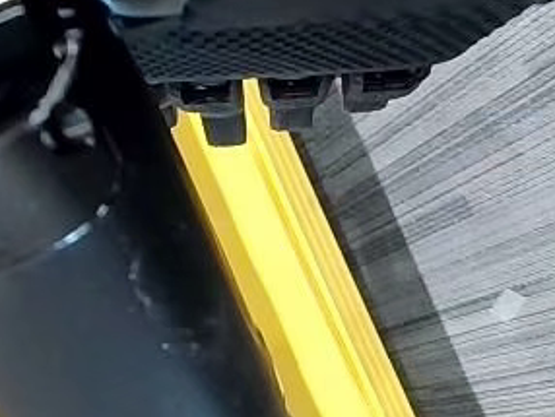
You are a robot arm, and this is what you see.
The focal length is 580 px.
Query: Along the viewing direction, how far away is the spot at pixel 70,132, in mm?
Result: 50
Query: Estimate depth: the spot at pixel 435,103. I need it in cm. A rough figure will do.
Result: 78
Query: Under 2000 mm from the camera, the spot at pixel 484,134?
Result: yes
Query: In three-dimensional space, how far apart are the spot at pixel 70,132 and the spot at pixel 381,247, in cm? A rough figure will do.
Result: 84
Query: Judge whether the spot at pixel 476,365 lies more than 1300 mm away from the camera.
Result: no
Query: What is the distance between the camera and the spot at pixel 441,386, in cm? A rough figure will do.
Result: 83
